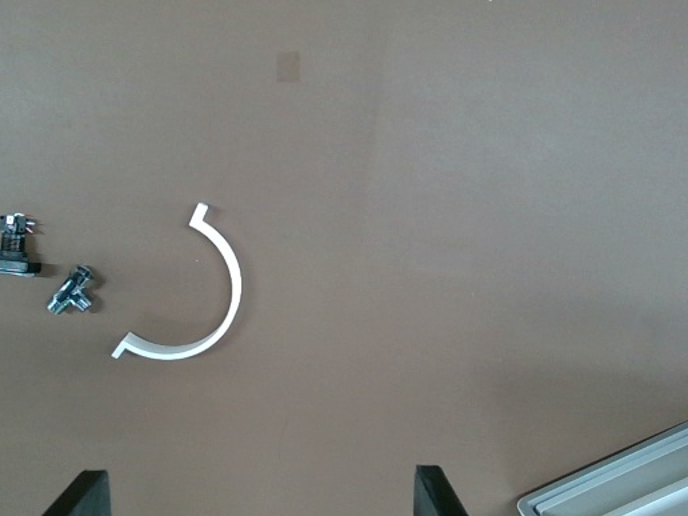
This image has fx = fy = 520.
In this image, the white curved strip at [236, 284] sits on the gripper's left.
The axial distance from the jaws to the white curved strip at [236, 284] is 40.5 centimetres.
